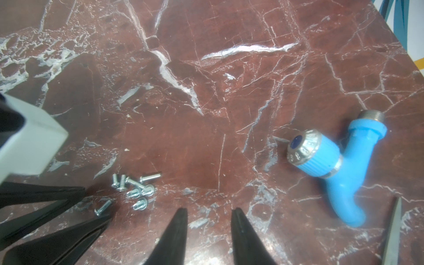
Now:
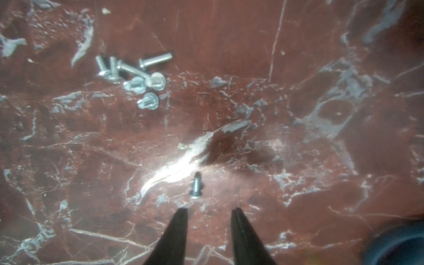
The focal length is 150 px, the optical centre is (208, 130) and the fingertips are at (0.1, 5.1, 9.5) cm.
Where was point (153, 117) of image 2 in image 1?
[141, 215]
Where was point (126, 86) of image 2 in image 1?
[128, 193]
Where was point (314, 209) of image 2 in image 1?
out of view
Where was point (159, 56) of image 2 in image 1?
[152, 175]
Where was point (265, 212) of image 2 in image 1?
out of view
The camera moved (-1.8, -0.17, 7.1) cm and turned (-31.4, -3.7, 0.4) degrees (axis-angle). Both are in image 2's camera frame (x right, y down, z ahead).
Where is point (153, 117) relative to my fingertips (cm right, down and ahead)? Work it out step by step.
Match in image 1: (141, 215)
Lens distortion: small
With the camera's turn undone = (141, 215) rotated by (31.4, 3.7, -0.4) degrees = (160, 125)
Disparity in y = 125 - 117 = 8 px, too small to triangulate
Depth ≈ 11.8 cm
Right of the camera = (x - centre x) × depth / focal length = (153 - 208) × 11.8 / 150 = -4.3 cm
Down from the camera = (y - centre y) × depth / focal length = (117 - 130) × 11.8 / 150 = -1.0 cm
Offset = (right, down, depth) - fingertips = (-4.3, -1.0, 11.8) - (0.1, 5.1, 9.5) = (-4.4, -6.1, 2.3) cm
Would closing now pinch that exact spot? no
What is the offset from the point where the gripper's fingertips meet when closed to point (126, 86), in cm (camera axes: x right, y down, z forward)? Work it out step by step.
Match in image 1: (128, 193)
Lens distortion: small, but non-square pixels can throw off triangulation
Depth ≈ 9.7 cm
Right of the camera ≈ -5.3 cm
Down from the camera ≈ -2.7 cm
Offset = (right, down, depth) - fingertips = (-5.3, -2.7, 9.7) - (0.1, 5.1, 9.5) = (-5.4, -7.8, 0.2) cm
Would closing now pinch that exact spot? no
